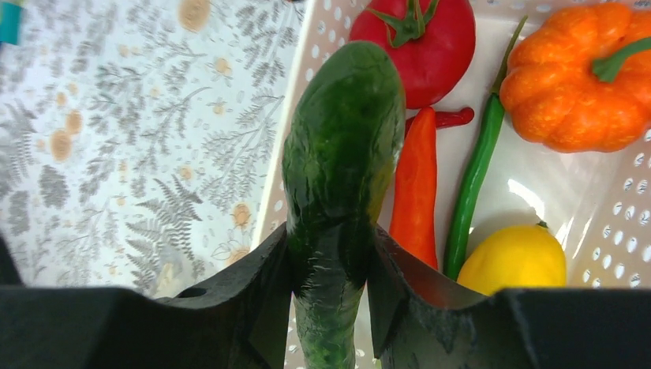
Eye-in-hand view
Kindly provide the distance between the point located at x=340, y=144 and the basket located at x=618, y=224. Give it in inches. 8.1 inches
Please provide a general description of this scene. A dark gripper holds a long, glossy green object in front of a pale container with perforated sides. The container holds several colorful items that resemble vegetables and fruit, and it rests on a surface with a botanical print.
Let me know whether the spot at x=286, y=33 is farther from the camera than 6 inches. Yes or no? yes
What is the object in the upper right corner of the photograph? A small orange pumpkin
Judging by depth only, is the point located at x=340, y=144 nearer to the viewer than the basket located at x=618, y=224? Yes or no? yes
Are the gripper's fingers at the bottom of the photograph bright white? No, the gripper's fingers are black.
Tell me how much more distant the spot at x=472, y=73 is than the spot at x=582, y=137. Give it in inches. 2.5 inches
